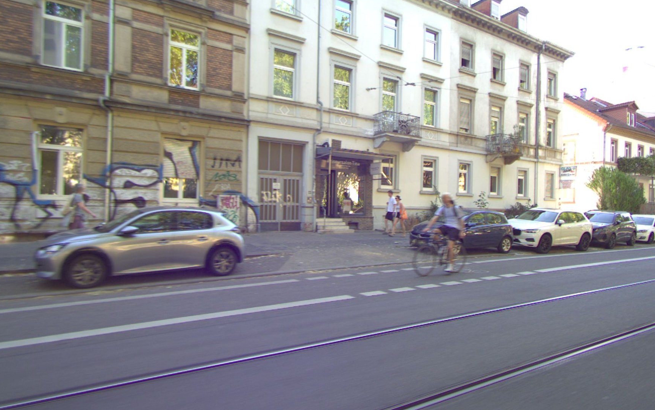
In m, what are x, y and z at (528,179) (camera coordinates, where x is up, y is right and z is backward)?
(1.68, 13.68, -25.66)

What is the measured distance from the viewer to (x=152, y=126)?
12908mm

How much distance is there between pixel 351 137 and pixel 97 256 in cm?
1274

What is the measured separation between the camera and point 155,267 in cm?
745

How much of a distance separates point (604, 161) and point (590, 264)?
26935 mm

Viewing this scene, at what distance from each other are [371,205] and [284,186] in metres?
4.71

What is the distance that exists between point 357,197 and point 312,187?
2.98m

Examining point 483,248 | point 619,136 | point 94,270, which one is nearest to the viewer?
point 94,270

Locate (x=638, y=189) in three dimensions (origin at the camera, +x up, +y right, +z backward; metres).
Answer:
(1.40, 29.06, -35.27)

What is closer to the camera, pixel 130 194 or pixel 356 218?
pixel 130 194

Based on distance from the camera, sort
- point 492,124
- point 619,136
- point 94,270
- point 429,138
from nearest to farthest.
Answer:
point 94,270
point 429,138
point 492,124
point 619,136

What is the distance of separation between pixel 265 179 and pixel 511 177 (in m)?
17.2

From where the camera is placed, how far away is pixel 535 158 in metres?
25.8

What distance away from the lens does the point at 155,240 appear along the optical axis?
7.52 meters

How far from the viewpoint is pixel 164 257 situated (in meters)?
7.50

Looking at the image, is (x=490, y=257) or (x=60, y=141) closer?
(x=490, y=257)

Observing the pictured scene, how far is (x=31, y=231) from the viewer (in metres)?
11.2

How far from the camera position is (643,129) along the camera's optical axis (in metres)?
35.3

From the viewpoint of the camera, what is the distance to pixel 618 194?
29530 mm

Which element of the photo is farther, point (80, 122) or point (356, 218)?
point (356, 218)

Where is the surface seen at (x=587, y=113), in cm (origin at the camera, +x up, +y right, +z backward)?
(722, 2134, -3090)

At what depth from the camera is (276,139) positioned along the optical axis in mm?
15715

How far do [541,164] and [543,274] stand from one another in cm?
2073
